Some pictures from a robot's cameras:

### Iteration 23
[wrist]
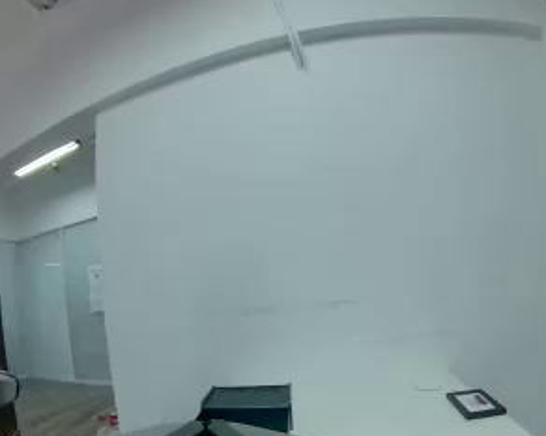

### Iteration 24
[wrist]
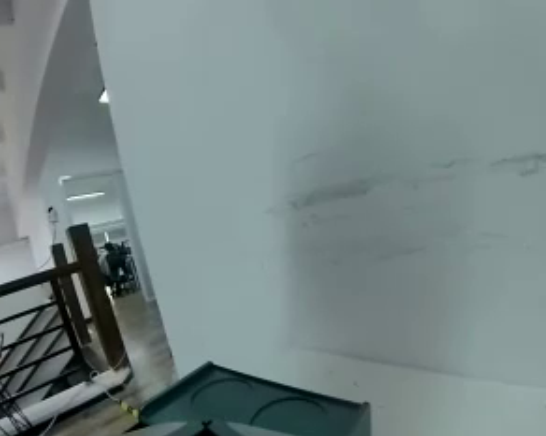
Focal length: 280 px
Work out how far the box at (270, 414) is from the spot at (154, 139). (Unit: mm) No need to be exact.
715 millimetres
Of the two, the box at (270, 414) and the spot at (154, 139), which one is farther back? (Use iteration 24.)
the spot at (154, 139)
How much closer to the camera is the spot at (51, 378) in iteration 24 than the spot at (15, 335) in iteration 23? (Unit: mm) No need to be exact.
1364 millimetres
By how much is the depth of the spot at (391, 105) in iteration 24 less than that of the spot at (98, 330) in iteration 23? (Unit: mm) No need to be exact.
2559 millimetres
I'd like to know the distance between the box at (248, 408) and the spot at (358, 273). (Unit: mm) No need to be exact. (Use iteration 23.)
569 millimetres
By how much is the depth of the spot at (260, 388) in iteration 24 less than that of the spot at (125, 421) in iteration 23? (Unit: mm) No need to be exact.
597 millimetres
